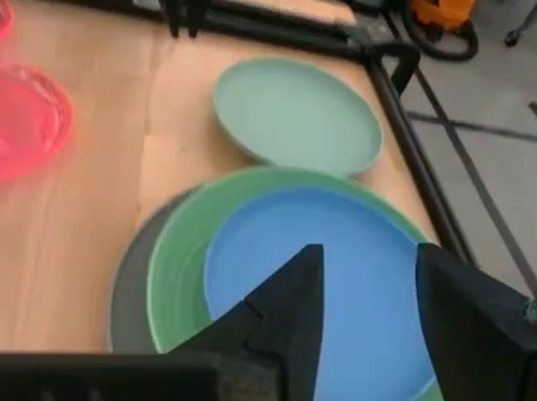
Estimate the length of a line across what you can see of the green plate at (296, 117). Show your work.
Real size ≈ 19.2 cm
Edges: (214, 101), (379, 129)
Size in pixels = √((379 - 214)² + (129 - 101)²) = 167 px
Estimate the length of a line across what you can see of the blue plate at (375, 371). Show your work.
Real size ≈ 19.3 cm
Edges: (239, 208), (426, 387)
Size in pixels = √((426 - 239)² + (387 - 208)²) = 259 px
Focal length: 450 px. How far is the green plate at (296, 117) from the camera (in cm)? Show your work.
Depth = focal length × real size / size in pixels = 450 × 19.2 / 167 = 51.7 cm
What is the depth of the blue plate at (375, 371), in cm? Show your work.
Depth = focal length × real size / size in pixels = 450 × 19.3 / 259 = 33.5 cm
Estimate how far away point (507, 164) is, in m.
2.227
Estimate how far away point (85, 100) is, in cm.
43.3
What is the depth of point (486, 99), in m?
2.624
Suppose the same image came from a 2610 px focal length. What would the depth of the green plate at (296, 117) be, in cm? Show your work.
Depth = focal length × real size / size in pixels = 2610 × 19.2 / 167 = 300.1 cm
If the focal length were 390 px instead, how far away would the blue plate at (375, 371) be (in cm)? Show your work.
Depth = focal length × real size / size in pixels = 390 × 19.3 / 259 = 29.1 cm
